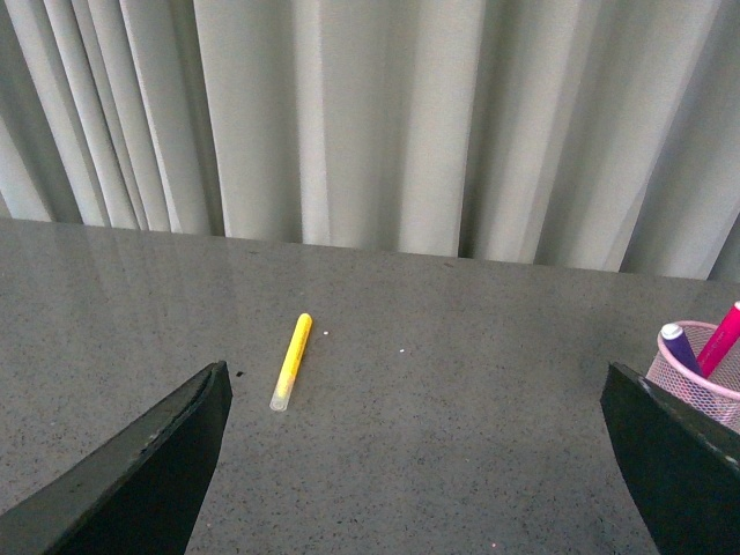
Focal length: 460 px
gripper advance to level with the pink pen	205 millimeters
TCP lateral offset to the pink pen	263 millimeters to the right
